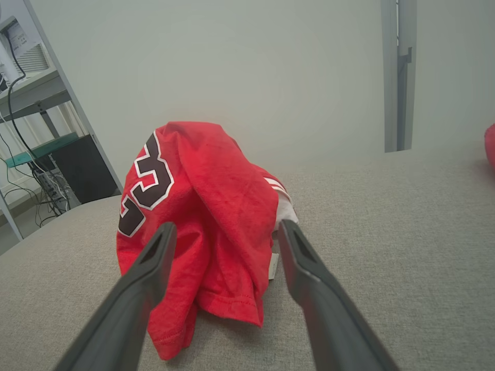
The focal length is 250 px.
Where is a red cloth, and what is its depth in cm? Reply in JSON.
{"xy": [211, 195], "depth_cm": 19.3}
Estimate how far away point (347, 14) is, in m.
0.57
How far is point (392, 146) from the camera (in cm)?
69.3
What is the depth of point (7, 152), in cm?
229.8
